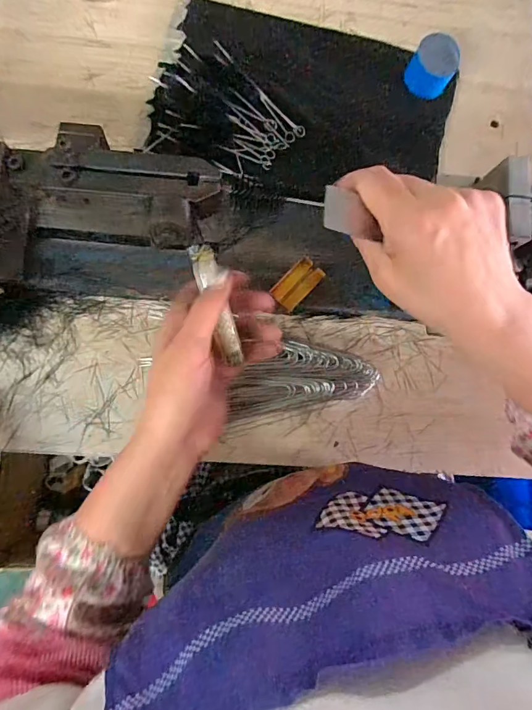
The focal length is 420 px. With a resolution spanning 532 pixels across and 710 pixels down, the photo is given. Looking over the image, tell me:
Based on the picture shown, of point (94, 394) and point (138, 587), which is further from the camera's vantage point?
point (94, 394)

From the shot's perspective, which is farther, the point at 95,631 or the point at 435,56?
the point at 435,56

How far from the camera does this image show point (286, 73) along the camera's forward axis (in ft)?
1.543

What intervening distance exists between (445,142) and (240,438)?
1.320 feet

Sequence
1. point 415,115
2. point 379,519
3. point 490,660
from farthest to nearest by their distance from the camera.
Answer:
point 415,115 > point 379,519 > point 490,660

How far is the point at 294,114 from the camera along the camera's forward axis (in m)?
0.461

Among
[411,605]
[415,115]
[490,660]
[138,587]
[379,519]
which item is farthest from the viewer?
[415,115]

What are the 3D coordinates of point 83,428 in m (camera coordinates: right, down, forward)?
(-0.182, 0.073, 0.422)

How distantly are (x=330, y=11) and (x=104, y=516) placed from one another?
57.8cm

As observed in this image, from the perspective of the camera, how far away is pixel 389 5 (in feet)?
1.642

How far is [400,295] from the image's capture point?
0.266 meters

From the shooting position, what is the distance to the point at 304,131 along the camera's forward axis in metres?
0.459

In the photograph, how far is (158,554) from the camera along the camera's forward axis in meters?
0.471

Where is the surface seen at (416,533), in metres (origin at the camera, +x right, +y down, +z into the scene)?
(0.090, 0.108, 0.255)

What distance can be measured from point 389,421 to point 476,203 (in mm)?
256

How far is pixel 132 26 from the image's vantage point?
1.526 feet

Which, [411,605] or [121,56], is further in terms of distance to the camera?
[121,56]

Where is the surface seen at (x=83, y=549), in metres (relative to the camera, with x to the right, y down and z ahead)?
(-0.125, 0.133, 0.289)

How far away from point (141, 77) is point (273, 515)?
467 millimetres

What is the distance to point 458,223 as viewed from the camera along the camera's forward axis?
9.26 inches

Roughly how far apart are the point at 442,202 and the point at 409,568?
0.199 meters

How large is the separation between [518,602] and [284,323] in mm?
305

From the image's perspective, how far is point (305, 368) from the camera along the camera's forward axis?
41.9 centimetres
